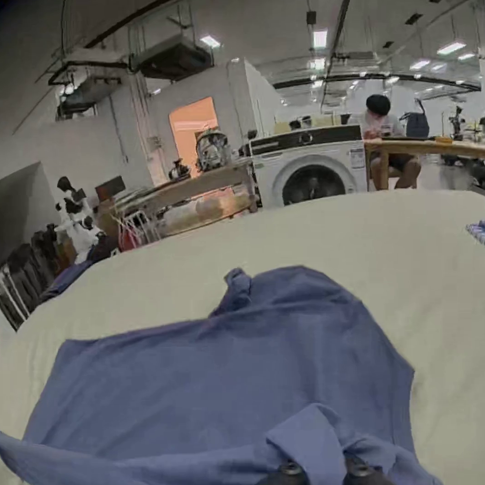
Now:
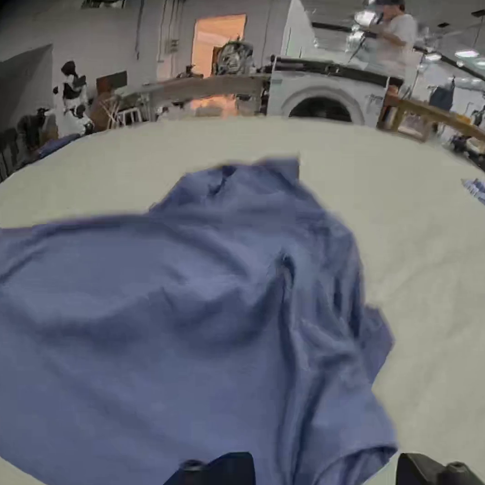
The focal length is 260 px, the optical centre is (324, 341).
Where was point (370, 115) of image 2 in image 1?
[357, 171]
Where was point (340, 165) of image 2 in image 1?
[340, 270]
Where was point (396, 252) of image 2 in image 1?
[414, 393]
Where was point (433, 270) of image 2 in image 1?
[456, 400]
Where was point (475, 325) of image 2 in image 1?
out of view
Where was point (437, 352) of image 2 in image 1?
out of view
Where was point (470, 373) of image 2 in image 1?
out of view
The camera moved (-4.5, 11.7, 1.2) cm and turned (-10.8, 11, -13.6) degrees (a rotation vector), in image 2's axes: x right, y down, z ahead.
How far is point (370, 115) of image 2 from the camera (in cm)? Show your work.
Match in image 1: (357, 171)
Lens distortion: too large to triangulate
Estimated depth ≈ 104.1 cm
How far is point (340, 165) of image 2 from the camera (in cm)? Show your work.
Match in image 1: (340, 270)
Lens distortion: too large to triangulate
Estimated depth ≈ 41.0 cm
